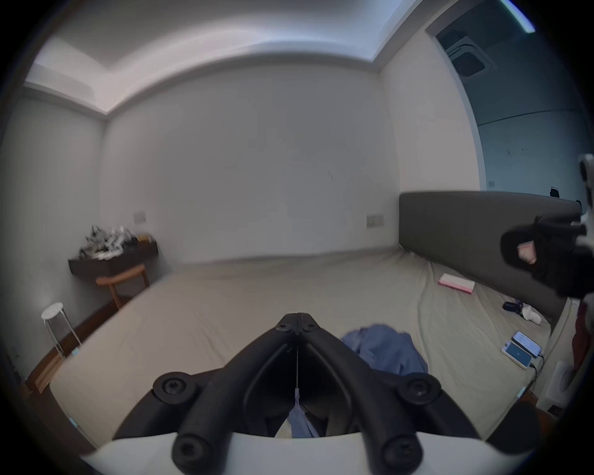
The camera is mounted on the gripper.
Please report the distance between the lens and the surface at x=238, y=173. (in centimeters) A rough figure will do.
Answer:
129 cm
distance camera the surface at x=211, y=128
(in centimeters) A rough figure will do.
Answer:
119 cm
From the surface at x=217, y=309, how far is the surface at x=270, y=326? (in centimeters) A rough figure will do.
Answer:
29 cm
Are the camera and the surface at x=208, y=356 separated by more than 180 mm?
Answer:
yes
